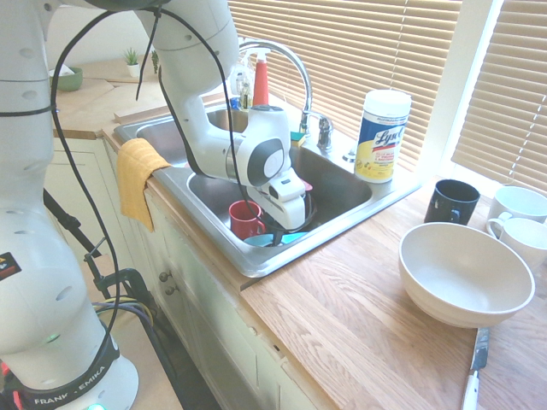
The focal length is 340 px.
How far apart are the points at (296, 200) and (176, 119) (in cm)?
28.3
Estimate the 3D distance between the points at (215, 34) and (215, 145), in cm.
23.3
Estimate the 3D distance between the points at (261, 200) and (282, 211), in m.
0.087
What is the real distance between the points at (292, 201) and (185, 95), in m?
0.306
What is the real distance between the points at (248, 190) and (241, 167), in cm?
25.4
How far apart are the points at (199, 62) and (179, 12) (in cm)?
6.2
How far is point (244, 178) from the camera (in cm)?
60.5
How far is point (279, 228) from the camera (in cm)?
80.7
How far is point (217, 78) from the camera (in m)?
0.453
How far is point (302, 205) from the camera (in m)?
0.709
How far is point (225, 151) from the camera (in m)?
0.608
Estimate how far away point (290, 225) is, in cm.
71.1
